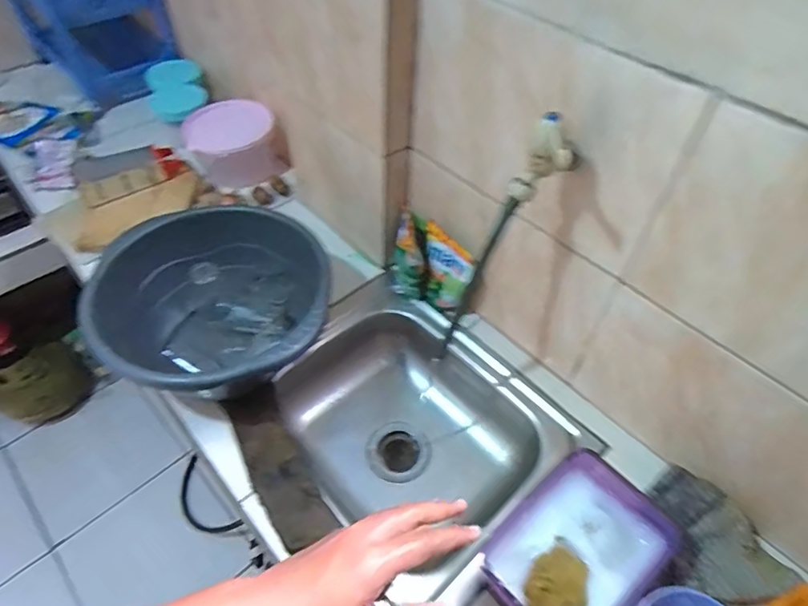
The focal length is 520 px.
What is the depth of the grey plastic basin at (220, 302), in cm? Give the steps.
Opposite edges: (77, 302), (328, 302)
True size: about 40.2 cm
Apparent size = 328 - 77 = 251 px
Distance = focal length * true size / apparent size = 520 * 40.2 / 251 = 83.3 cm
